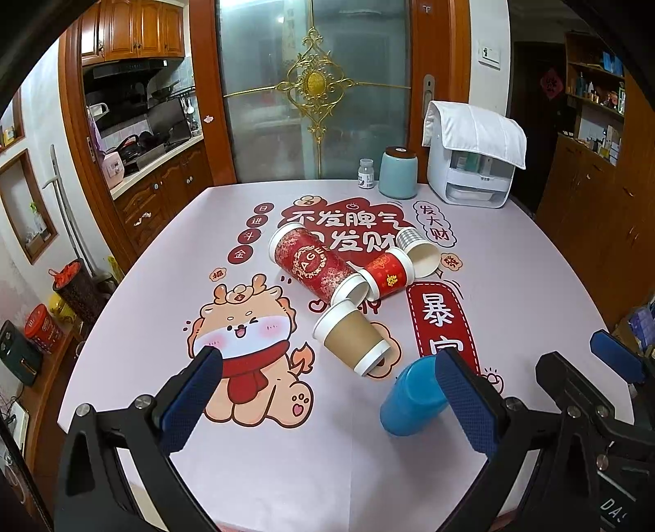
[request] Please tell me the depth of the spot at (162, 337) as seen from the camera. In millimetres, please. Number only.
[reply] 356
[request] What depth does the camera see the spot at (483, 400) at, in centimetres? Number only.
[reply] 6.7
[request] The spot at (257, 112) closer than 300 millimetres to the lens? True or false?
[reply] false
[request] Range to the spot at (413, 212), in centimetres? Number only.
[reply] 61.6
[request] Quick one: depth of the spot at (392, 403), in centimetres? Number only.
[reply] 22.2
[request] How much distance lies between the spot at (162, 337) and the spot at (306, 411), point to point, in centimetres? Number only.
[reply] 27.3
